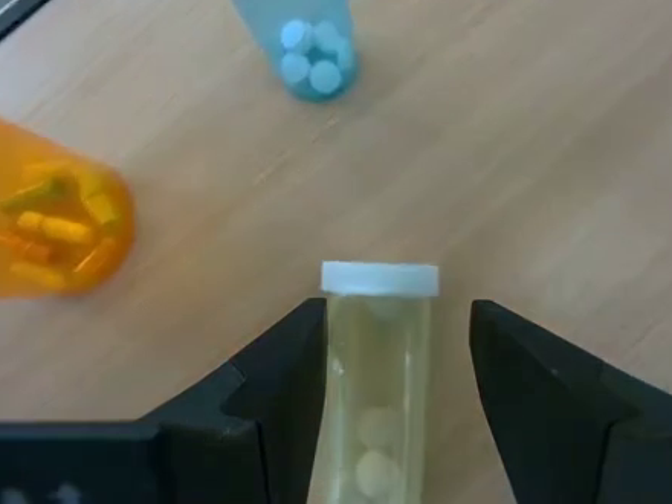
An arrow drawn on the photo from the orange bottle at x=8, y=229 to the pale yellow bottle at x=373, y=390 points which way horizontally, right or left? Format: JSON
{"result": "right"}
If x-coordinates increased from the right edge toward the left edge, would the pale yellow bottle at x=373, y=390 have a higher x-coordinate than the orange bottle at x=8, y=229? Format: JSON
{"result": "no"}
